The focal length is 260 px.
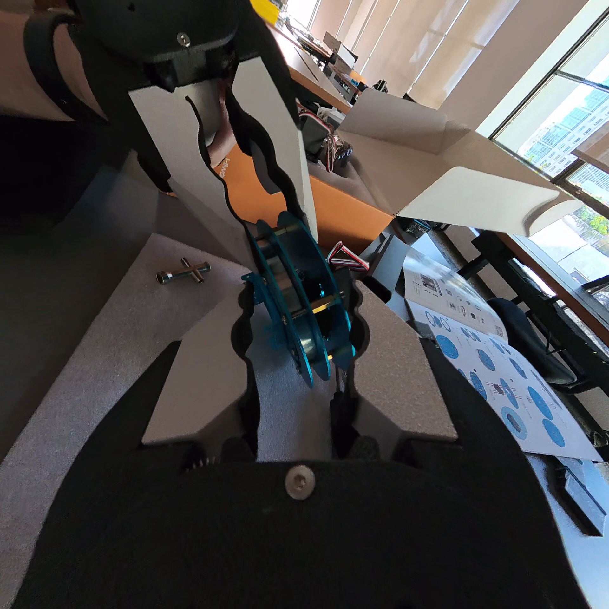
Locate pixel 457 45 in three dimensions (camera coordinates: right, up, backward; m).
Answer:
(2.416, 4.092, -4.042)

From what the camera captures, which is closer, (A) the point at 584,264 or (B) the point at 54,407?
(B) the point at 54,407

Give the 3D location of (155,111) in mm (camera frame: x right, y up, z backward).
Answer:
(-71, 92, -122)

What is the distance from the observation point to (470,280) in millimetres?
3132

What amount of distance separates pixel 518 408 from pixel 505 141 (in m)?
4.537

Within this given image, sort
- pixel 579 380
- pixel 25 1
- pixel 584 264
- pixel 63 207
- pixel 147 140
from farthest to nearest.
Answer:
pixel 584 264 > pixel 579 380 > pixel 25 1 > pixel 63 207 > pixel 147 140

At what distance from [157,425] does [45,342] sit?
0.140 metres

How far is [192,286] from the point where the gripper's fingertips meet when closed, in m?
0.115

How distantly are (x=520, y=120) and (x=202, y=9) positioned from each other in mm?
4828

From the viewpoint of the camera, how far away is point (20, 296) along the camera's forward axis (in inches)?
6.11

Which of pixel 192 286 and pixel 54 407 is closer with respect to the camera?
pixel 54 407

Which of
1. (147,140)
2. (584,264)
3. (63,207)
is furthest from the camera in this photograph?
(584,264)

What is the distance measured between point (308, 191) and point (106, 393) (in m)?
0.165

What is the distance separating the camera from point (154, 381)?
7.6cm

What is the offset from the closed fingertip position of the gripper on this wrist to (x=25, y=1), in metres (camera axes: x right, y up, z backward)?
(-0.252, 0.263, -0.079)

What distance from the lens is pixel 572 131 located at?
9.303 feet

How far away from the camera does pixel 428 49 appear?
14.845 ft

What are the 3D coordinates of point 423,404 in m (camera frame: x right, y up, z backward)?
(0.032, -0.027, -0.069)

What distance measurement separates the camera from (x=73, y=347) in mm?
152

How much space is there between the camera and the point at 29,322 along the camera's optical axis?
15.0 cm

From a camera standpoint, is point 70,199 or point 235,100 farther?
point 70,199

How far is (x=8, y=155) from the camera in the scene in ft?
0.615

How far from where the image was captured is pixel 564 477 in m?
0.311

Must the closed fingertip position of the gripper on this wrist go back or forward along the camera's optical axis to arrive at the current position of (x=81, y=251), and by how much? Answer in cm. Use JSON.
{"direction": "forward", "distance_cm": 3.8}

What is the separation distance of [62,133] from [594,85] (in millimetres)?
4647

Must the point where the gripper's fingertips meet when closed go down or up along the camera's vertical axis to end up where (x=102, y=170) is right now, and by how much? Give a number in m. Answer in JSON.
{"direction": "up", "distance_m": 0.120}

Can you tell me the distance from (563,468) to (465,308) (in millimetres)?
258
